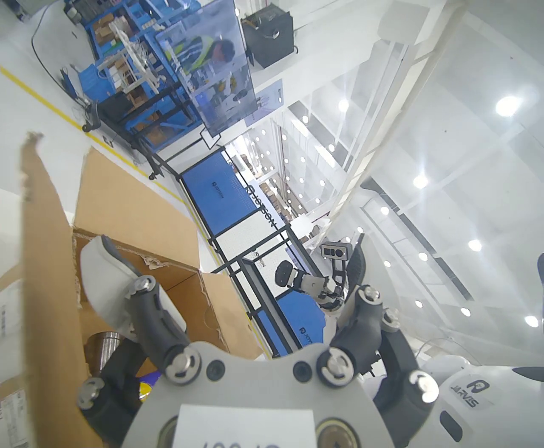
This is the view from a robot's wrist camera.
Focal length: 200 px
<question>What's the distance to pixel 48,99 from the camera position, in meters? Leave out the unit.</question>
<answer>1.515</answer>
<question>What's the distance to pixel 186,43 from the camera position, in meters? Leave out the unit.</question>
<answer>1.865</answer>
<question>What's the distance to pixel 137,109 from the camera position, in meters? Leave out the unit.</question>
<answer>2.269</answer>
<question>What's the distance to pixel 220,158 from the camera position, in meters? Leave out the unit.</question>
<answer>4.100</answer>
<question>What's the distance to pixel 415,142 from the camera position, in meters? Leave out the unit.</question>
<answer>4.573</answer>
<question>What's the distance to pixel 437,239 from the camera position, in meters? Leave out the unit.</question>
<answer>5.374</answer>
